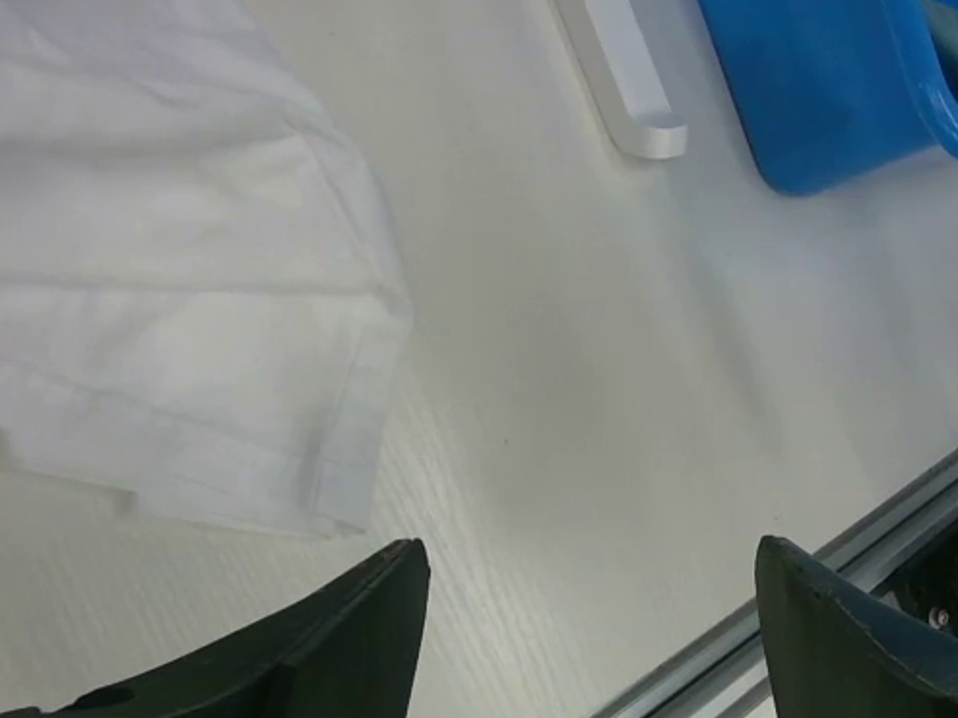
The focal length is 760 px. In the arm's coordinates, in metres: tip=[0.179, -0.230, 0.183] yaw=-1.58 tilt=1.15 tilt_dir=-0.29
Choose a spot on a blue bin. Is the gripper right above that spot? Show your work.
Blue bin: pixel (834, 76)
Spot straight below the gripper: (359, 585)
Offset right in the picture ≈ 0.192 m
Offset up in the picture ≈ 0.244 m
Picture right, in the arm's axes = (cos(yaw), sin(yaw)) = (cos(-1.58), sin(-1.58)) = (-0.009, -1.000)
Picture up, in the arm's axes = (-sin(yaw), cos(yaw)) = (1.000, -0.009)
Move = offset right · picture right + offset up · picture up = 0.192 · (-0.009, -1.000) + 0.244 · (1.000, -0.009) = (0.242, -0.194) m
Goal = tip + move = (0.179, -0.230) + (0.242, -0.194) = (0.421, -0.424) m
Length of the move = √(0.242² + (-0.194)²) = 0.310 m
Lined up (within 0.02 m)? 0.310 ≥ 0.02, so no
